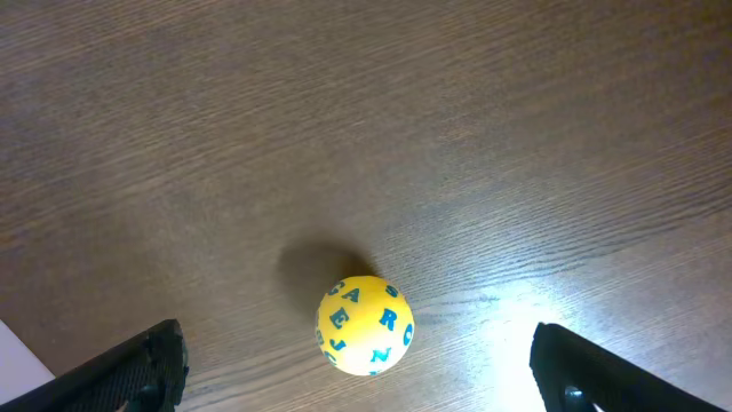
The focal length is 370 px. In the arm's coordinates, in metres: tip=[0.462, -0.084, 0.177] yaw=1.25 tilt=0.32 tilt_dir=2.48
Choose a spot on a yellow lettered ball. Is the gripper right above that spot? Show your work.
Yellow lettered ball: pixel (365, 324)
Going straight down, the gripper lands at: (337, 219)
Error right in the picture ≈ 0.015 m
Error up in the picture ≈ -0.055 m
Picture right, in the arm's axes = (cos(yaw), sin(yaw)) = (cos(1.25), sin(1.25)) = (0.315, 0.949)
Picture up, in the arm's axes = (-sin(yaw), cos(yaw)) = (-0.949, 0.315)
Move = error right * picture right + error up * picture up = 0.015 * (0.315, 0.949) + (-0.055) * (-0.949, 0.315) = (0.057, -0.003) m
Goal = tip + move = (0.462, -0.084) + (0.057, -0.003) = (0.519, -0.087) m
Length of the move = sqrt(0.057^2 + (-0.003)^2) = 0.057 m
Lined up (within 0.02 m)? 0.057 >= 0.02, so no
